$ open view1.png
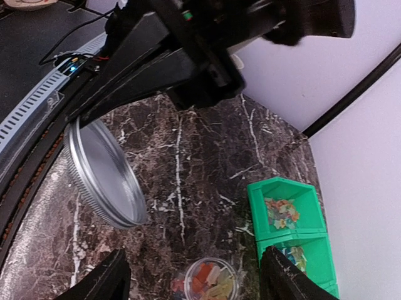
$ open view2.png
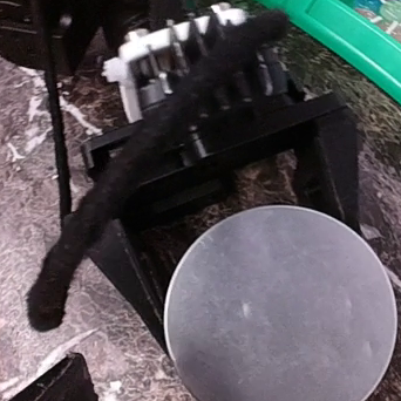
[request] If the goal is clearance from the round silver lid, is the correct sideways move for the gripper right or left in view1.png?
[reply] right
